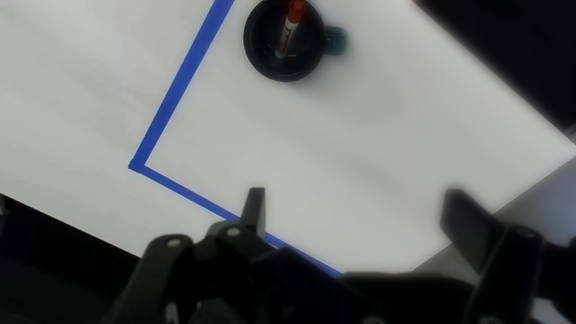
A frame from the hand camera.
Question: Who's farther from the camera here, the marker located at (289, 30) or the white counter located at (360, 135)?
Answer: the white counter

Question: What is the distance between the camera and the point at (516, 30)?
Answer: 1.182 m

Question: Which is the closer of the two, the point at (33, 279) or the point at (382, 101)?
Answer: the point at (382, 101)

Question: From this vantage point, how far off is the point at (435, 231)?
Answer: 0.680 m

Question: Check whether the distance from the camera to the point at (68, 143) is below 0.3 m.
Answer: no

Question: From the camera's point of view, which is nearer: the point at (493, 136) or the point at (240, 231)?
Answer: the point at (240, 231)

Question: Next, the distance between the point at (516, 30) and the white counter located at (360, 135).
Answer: 1.011 m

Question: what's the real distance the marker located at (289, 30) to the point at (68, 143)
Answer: 0.493 m

